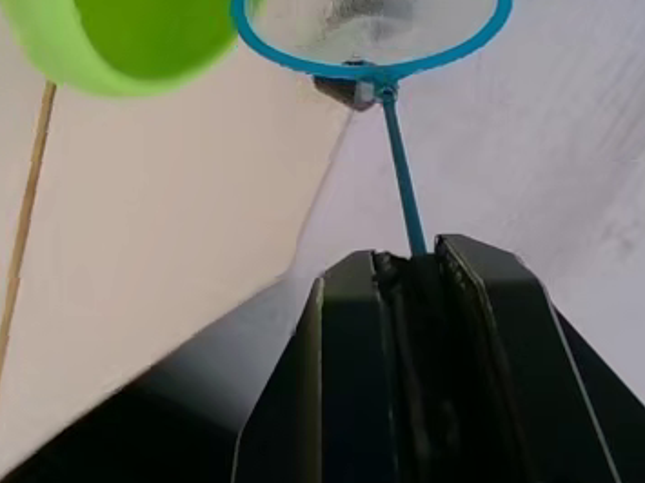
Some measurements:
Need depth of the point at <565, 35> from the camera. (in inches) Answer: 23.2 in
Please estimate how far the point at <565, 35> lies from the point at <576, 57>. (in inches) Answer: 0.8 in
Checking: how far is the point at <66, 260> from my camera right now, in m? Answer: 0.343 m
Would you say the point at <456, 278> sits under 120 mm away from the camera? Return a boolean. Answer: true
